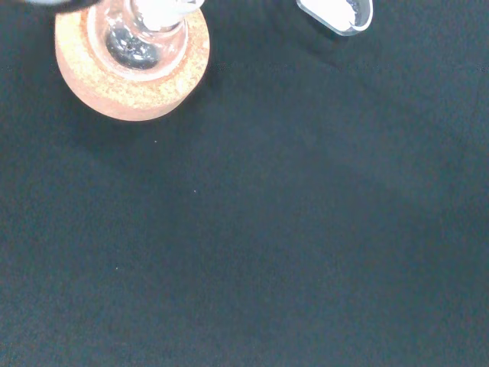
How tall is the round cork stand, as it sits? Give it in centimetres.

3.0

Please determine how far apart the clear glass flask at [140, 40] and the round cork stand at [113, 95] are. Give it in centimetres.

3.1

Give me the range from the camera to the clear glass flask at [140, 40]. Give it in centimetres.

23.6

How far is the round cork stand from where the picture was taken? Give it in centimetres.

23.5

